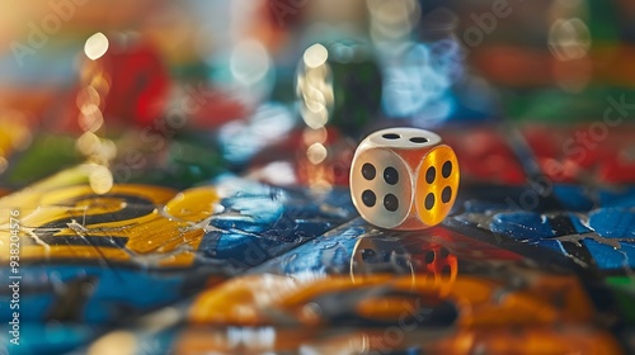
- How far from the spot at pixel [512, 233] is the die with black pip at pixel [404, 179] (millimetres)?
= 24
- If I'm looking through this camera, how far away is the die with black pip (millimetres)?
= 213
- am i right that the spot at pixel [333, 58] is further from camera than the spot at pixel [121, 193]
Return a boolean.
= True
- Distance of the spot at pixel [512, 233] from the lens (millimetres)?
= 218
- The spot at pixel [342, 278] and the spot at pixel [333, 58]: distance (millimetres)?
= 92
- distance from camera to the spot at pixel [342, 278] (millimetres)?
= 200
